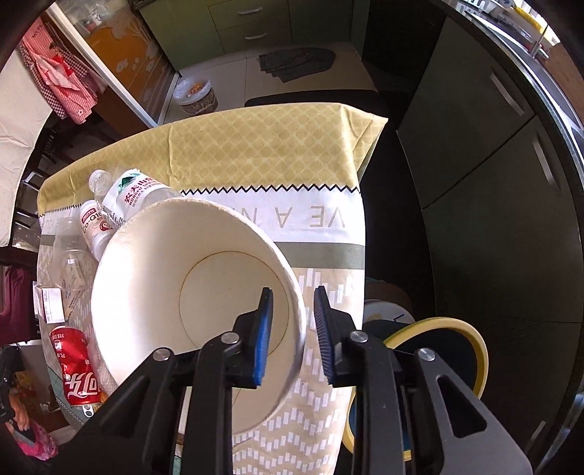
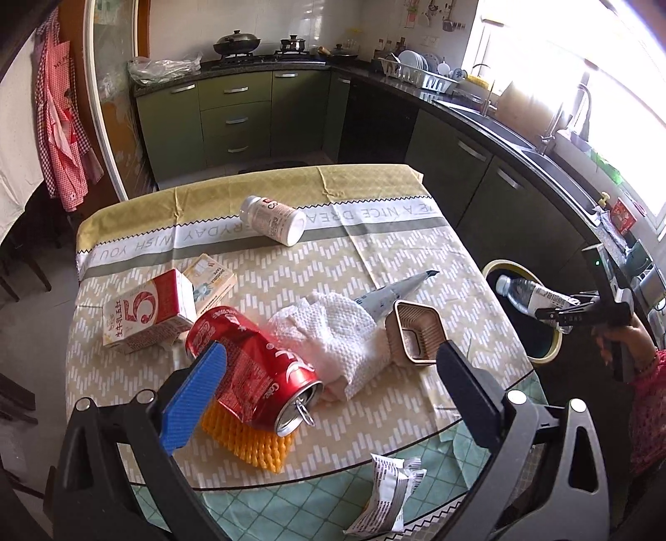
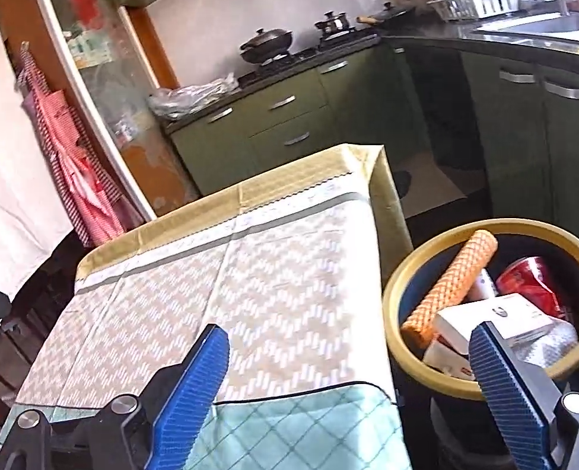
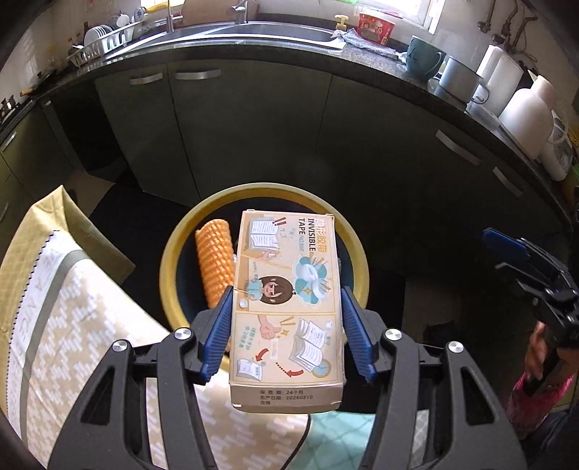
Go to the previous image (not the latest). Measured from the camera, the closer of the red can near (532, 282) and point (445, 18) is the red can near (532, 282).
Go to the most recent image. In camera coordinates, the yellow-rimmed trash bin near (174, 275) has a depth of 22.2 centimeters.
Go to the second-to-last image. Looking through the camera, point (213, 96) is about 194.5 centimeters away.
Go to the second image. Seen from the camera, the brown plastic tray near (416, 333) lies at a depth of 27.3 centimeters.
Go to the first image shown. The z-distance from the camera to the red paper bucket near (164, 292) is 14.5 centimeters.
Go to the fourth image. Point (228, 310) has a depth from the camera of 10.0 centimeters.
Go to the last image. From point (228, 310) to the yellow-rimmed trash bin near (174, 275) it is 15.6 centimeters.
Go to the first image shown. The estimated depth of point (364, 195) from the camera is 88.9 centimeters.
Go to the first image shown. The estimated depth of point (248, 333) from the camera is 8.0 centimeters.
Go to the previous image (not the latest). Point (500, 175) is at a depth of 99.1 centimeters.
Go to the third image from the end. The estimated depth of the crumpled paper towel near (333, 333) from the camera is 23.6 centimeters.
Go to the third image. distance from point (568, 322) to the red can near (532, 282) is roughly 6.3 centimeters
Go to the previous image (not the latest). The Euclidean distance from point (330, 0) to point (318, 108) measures 84.3 centimeters.
